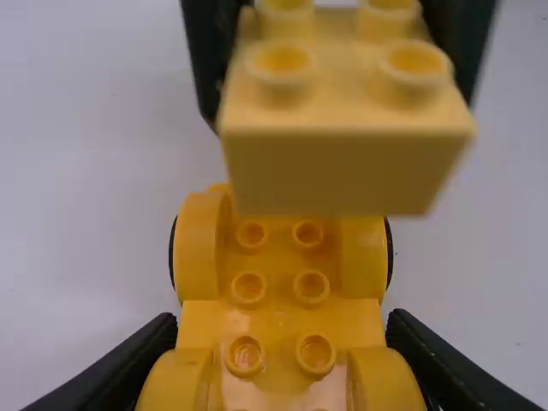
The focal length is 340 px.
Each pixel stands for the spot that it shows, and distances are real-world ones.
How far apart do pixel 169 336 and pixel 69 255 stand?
57 millimetres

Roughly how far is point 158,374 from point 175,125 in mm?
120

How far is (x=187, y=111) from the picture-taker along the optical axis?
0.163 metres

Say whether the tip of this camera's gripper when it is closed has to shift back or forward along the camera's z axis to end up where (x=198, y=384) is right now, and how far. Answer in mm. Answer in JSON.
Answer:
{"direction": "back", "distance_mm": 30}

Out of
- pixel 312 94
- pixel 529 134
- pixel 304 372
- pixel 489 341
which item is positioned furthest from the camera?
pixel 529 134

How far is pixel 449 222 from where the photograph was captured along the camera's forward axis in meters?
0.125

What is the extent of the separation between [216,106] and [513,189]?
0.424ft

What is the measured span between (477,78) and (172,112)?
0.141 meters

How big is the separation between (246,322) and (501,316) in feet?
0.266

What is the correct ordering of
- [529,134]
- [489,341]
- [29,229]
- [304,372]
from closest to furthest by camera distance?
[304,372], [489,341], [29,229], [529,134]

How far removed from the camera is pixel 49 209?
12.8 cm

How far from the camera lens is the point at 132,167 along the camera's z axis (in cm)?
14.1

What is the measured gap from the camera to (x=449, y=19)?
0.052 m

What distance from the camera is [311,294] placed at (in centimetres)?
8.3

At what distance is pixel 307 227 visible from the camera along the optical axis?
93 mm

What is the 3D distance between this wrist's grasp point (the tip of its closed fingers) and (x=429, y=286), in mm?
51

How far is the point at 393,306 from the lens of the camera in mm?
106

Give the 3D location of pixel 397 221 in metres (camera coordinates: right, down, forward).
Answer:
(0.044, 0.005, 0.125)

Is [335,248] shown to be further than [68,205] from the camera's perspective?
No

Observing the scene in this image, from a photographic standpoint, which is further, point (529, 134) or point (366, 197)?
point (529, 134)

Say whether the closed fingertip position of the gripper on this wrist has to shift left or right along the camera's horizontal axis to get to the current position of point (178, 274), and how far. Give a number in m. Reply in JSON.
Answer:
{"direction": "left", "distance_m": 0.026}

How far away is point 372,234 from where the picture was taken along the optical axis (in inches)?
3.33

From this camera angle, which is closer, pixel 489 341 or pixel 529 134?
pixel 489 341

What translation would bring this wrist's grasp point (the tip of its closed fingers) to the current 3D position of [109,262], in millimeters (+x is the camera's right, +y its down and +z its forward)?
(-60, -16, 20)

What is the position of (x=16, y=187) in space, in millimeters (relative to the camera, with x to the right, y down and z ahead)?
(-108, -9, 135)

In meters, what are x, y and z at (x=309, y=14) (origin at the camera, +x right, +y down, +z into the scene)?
(0.005, -0.032, 0.054)

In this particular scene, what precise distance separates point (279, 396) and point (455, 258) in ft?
0.258
